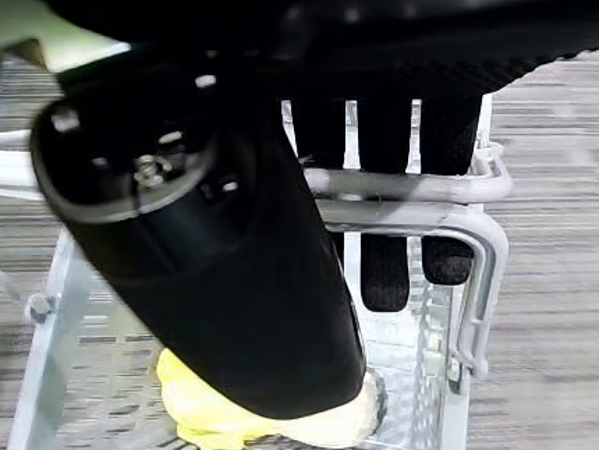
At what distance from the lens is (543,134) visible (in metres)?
0.773

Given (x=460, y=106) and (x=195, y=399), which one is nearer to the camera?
(x=460, y=106)

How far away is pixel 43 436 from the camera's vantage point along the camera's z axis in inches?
11.40

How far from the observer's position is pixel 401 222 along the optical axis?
0.358ft

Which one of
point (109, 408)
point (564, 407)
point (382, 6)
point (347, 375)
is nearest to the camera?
point (382, 6)

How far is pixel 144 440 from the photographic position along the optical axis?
13.93 inches

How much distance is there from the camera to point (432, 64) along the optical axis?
0.056m

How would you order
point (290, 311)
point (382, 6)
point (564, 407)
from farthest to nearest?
point (564, 407), point (290, 311), point (382, 6)

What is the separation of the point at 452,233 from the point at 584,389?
619 millimetres

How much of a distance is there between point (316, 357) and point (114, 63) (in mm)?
60

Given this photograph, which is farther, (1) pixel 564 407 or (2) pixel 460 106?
(1) pixel 564 407

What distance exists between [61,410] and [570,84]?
0.994 m

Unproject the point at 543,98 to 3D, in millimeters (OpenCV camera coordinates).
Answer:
(504, -263, 815)

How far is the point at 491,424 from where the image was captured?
54.5 centimetres

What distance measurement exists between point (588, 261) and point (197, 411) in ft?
2.091

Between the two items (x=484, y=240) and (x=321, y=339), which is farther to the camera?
(x=484, y=240)

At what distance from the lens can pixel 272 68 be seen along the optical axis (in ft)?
0.180

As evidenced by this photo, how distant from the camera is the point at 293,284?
6.8cm

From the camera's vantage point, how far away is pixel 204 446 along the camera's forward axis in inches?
14.05

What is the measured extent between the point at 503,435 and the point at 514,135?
53.8 centimetres

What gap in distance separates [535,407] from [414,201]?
1.948 feet

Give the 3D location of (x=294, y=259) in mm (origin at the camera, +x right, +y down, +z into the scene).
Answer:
(-1, 5, 66)

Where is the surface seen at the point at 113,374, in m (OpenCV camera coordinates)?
(-0.137, 0.111, 0.333)
